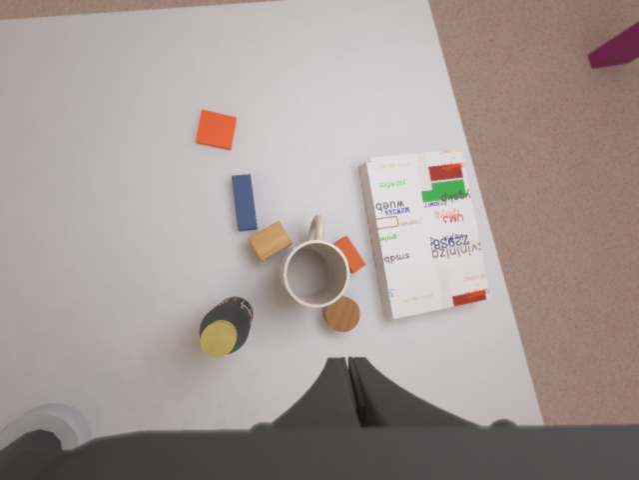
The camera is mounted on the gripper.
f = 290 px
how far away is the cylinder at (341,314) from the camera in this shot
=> ~38.9 cm
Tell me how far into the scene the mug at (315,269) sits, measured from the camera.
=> ~41.4 cm
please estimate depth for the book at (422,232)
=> ~41.6 cm
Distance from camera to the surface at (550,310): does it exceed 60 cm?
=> yep
